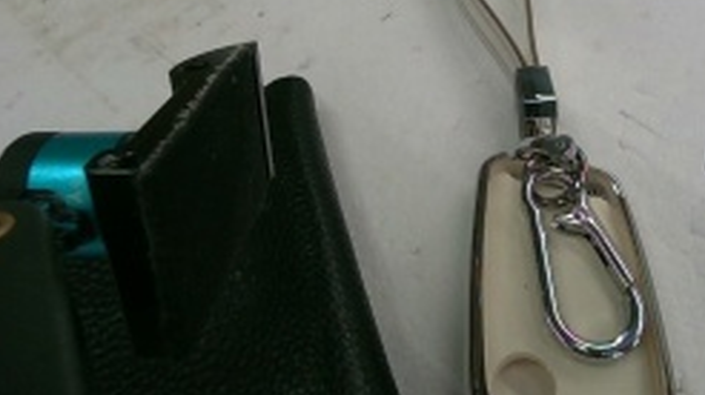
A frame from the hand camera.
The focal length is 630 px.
Jaw opening for the metal clip at x=554, y=178, in m? Roughly is fine. -> I'd say 0.02 metres.
How much length does the metal clip at x=554, y=178 have, in m? Roughly is fine. -> 0.05 metres, roughly.
depth from camera for the metal clip at x=554, y=178
Report lengths in m. Roughly is fine. -> Looks like 0.15 metres.
